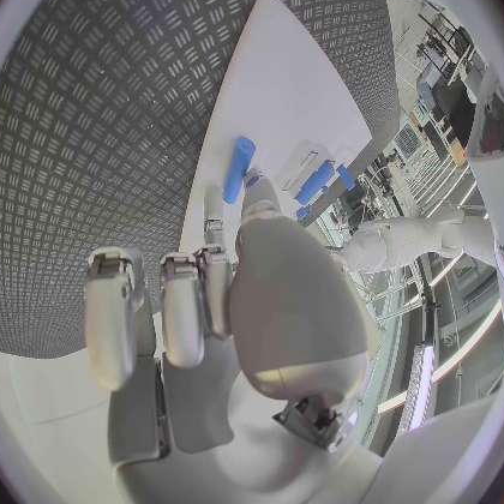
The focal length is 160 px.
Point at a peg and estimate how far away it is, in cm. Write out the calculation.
Pixel: (238, 171)
Edges: (230, 202), (246, 139)
Apparent span = √((246 - 230)² + (202 - 139)²) = 65 px
Physical span ≈ 4.8 cm
Distance from the camera = focal length · physical span / apparent span = 160 · 4.8 / 65 = 11.8 cm
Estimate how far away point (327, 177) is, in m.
0.189
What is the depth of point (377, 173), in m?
0.615
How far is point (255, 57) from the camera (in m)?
0.069
